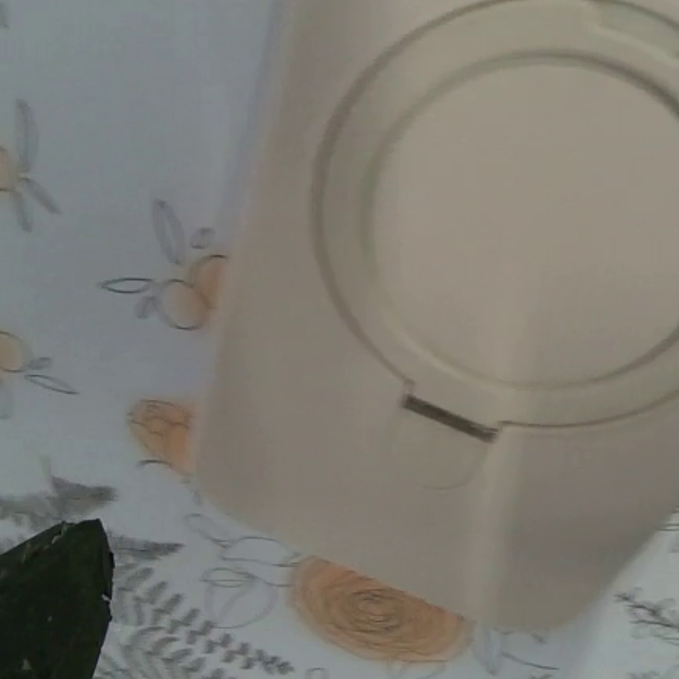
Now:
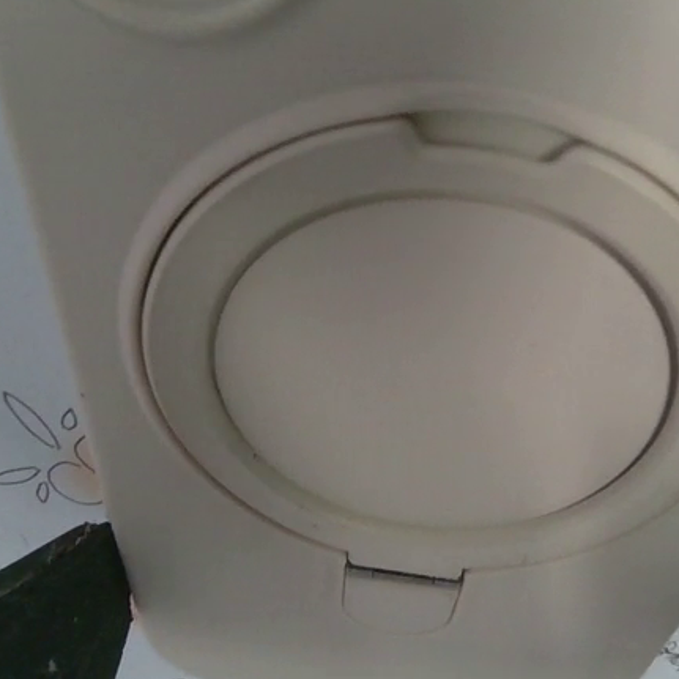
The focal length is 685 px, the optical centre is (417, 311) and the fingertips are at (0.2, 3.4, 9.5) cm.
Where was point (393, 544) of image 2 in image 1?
[452, 381]
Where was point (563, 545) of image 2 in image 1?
[594, 414]
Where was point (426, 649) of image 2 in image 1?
[443, 507]
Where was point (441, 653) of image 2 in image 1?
[456, 513]
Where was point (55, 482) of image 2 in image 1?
[162, 300]
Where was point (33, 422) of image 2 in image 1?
[169, 236]
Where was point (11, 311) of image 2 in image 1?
[201, 126]
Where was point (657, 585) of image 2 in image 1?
[644, 482]
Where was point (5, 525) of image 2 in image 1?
[97, 335]
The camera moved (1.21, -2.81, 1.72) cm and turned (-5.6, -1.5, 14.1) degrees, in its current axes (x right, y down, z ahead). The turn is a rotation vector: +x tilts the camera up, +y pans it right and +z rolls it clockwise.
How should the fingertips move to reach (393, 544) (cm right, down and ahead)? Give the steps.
In image 1: (452, 381)
Lens distortion: small
Corrected for the turn = (452, 381) rotated by (5.6, 1.5, -14.1) degrees = (477, 302)
Disparity in y = 302 - 544 = -242 px
Pixels from centre = 302 - 311 = -9 px
Depth = (focal length · move down - pixels from centre · move ahead) / disparity = (685 · (-2.81) - (-9) · 1.72) / (-242) = (-1924.85 - (-15.48)) / (-242) = -1909.37 / (-242) = 7.9 cm
Right of the camera = (x - centre x) · depth / focal length = (393 - 417) · 7.9 / 685 = -0.3 cm
Down from the camera = (y - centre y) · depth / focal length = (544 - 311) · 7.9 / 685 = 2.7 cm
Offset = (right, down, depth) - fingertips = (-0.3, 2.7, 7.9) - (0.2, 3.4, 9.5) = (-0.5, -0.7, -1.6) cm
Is that point where the fingertips would close? maybe
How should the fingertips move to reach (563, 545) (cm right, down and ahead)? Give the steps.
In image 1: (594, 414)
Lens distortion: small
Corrected for the turn = (594, 414) rotated by (5.6, 1.5, -14.1) degrees = (623, 299)
Disparity in y = 299 - 545 = -246 px
Pixels from centre = 299 - 311 = -12 px
Depth = (focal length · move down - pixels from centre · move ahead) / disparity = (685 · (-2.81) - (-12) · 1.72) / (-246) = (-1924.85 - (-20.64)) / (-246) = -1904.21 / (-246) = 7.7 cm
Right of the camera = (x - centre x) · depth / focal length = (563 - 417) · 7.7 / 685 = 1.6 cm
Down from the camera = (y - centre y) · depth / focal length = (545 - 311) · 7.7 / 685 = 2.6 cm
Offset = (right, down, depth) - fingertips = (1.6, 2.6, 7.7) - (0.2, 3.4, 9.5) = (1.4, -0.8, -1.8) cm
Is that point where the fingertips would close? maybe
